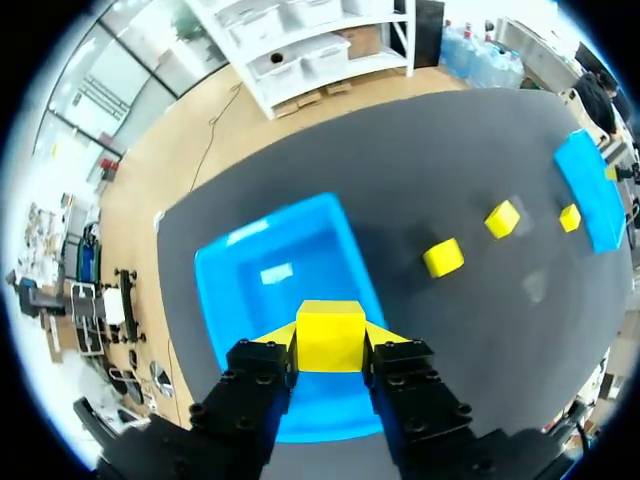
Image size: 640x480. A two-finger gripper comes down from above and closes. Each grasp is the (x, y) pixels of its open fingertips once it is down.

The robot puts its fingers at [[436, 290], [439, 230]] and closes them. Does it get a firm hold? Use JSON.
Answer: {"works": true}

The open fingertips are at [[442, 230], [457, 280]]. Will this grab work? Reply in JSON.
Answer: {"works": true}

